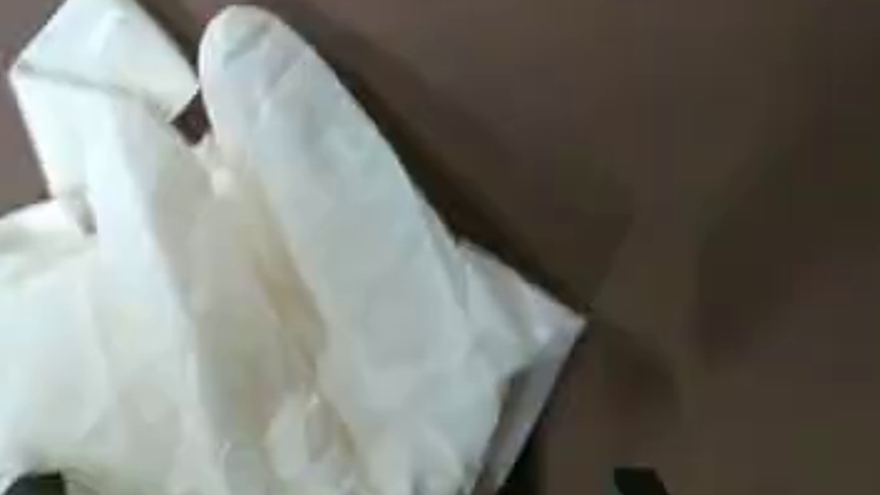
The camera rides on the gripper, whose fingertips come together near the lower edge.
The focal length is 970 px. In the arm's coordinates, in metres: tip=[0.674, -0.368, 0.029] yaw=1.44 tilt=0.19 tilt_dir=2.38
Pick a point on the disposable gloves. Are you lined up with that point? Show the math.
Disposable gloves: pixel (272, 371)
Going straight down, the gripper lands at: (345, 485)
Gap right in the image ≈ -0.011 m
Gap up in the image ≈ 0.018 m
Image right, in the arm's axes = (cos(yaw), sin(yaw)) = (cos(1.44), sin(1.44)) = (0.130, 0.991)
Image up, in the arm's axes = (-sin(yaw), cos(yaw)) = (-0.991, 0.130)
Move = gap right · image right + gap up · image up = -0.011 · (0.130, 0.991) + 0.018 · (-0.991, 0.130) = (-0.019, -0.009) m
Target = tip + move = (0.674, -0.368) + (-0.019, -0.009) = (0.655, -0.377) m
Distance to move = √((-0.019)² + (-0.009)²) = 0.021 m
Lined up (within 0.02 m)? 0.021 ≥ 0.02, so no
